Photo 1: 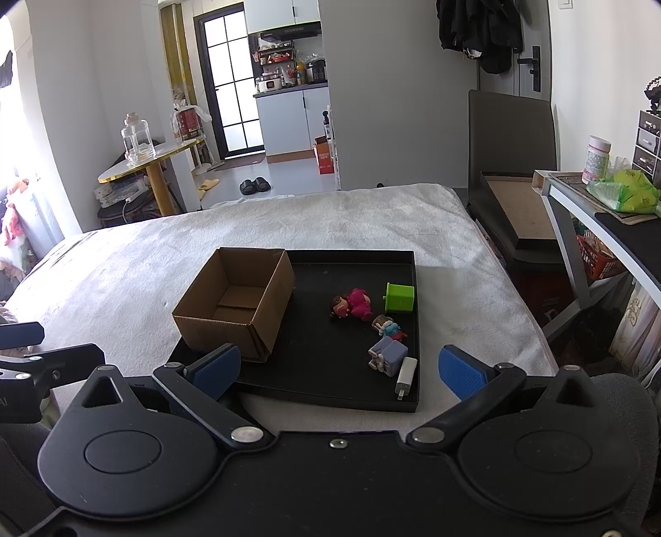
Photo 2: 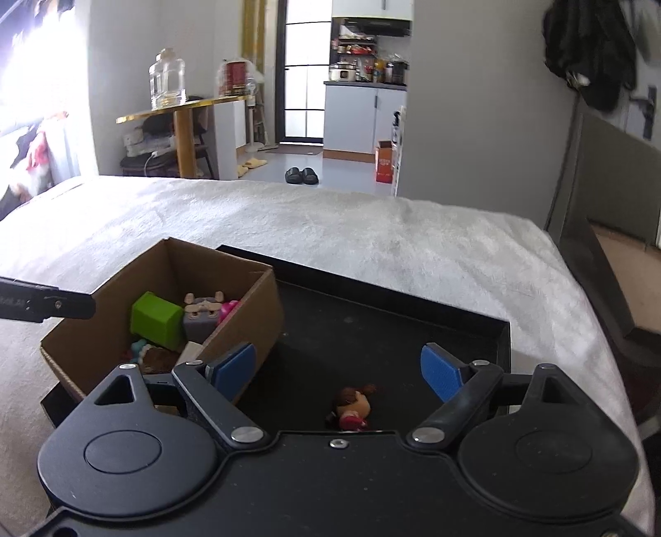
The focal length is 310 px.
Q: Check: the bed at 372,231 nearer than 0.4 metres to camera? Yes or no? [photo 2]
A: no
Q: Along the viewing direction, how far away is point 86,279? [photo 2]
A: about 0.404 metres
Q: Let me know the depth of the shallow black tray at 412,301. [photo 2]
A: about 0.361 metres
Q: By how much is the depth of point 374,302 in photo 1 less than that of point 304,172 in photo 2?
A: 1.597 metres
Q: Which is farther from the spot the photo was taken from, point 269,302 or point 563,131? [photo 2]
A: point 563,131
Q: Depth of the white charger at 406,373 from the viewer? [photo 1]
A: about 0.404 metres
